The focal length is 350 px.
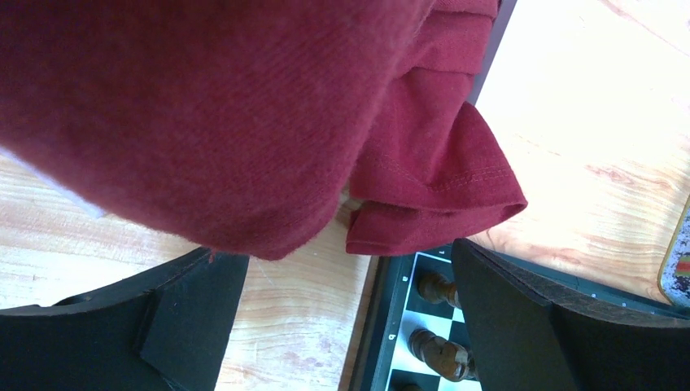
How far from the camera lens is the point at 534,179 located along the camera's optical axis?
25.2cm

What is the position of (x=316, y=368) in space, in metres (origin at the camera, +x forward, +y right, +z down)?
(0.191, -0.019, 0.092)

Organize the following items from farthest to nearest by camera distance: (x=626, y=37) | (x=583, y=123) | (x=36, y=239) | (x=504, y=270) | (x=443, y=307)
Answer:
(x=626, y=37) → (x=583, y=123) → (x=443, y=307) → (x=36, y=239) → (x=504, y=270)

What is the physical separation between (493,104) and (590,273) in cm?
14.9

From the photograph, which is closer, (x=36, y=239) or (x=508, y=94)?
(x=36, y=239)

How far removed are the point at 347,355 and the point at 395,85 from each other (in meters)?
0.153

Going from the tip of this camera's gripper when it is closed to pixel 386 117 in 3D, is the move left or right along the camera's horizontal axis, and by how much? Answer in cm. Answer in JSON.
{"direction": "right", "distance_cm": 1.9}

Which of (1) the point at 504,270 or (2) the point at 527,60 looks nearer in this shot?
(1) the point at 504,270

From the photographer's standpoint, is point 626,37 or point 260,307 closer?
point 260,307

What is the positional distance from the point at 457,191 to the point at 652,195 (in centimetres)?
23.4

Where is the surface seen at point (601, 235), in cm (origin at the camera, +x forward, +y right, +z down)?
(27.2, 19.6, 2.9)

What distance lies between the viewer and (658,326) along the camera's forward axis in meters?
0.053

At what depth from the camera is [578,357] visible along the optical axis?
0.212 ft

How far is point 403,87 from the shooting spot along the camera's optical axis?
0.199 meters

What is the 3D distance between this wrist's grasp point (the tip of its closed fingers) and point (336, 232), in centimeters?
5.1

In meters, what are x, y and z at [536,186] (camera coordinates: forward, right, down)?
(0.253, 0.134, -0.009)

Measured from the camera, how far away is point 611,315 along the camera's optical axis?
0.067m

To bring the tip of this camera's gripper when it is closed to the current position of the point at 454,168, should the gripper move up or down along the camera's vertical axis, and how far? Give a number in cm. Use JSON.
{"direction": "up", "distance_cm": 3.5}

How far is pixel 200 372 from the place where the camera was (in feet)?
0.337

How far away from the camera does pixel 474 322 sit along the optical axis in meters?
0.117

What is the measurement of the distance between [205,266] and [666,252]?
368 mm

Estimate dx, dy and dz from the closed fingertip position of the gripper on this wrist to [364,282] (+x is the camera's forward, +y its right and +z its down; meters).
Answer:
(0.054, 0.009, 0.030)

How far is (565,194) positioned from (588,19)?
0.149 m

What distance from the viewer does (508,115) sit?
24.8 cm

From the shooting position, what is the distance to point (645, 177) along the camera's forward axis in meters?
0.295

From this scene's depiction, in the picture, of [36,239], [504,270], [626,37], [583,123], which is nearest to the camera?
[504,270]

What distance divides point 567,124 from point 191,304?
0.934 ft
